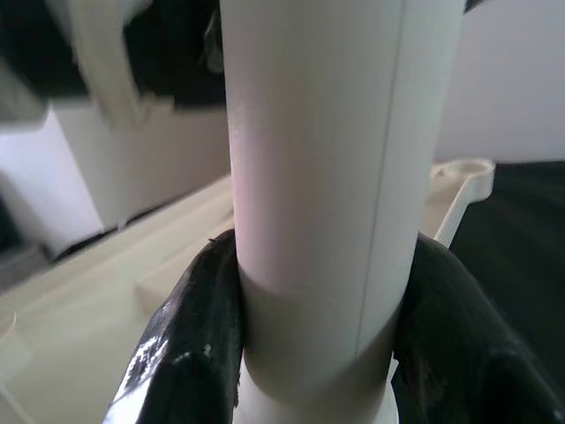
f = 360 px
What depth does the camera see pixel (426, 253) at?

That's 72 mm.

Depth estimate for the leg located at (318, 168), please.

58 mm or so.

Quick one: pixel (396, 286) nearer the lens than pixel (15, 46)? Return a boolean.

True

